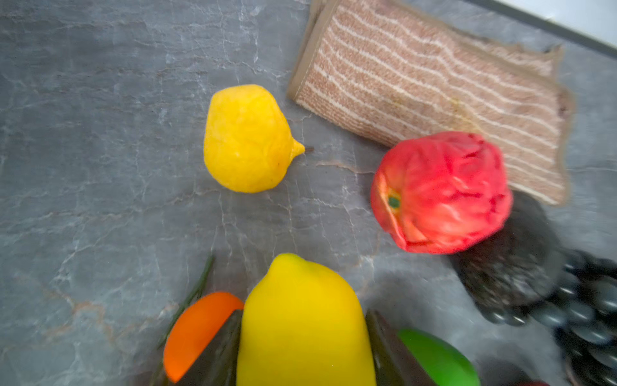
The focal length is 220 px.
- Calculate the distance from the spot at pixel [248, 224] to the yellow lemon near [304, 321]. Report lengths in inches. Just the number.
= 3.4
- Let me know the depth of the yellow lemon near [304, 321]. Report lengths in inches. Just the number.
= 3.0
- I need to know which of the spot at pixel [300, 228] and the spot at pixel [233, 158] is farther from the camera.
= spot at pixel [300, 228]
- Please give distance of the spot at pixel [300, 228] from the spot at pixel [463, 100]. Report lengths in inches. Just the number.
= 6.7
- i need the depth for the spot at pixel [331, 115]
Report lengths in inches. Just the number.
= 6.3
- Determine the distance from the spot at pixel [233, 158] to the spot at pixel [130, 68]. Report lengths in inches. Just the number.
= 4.4
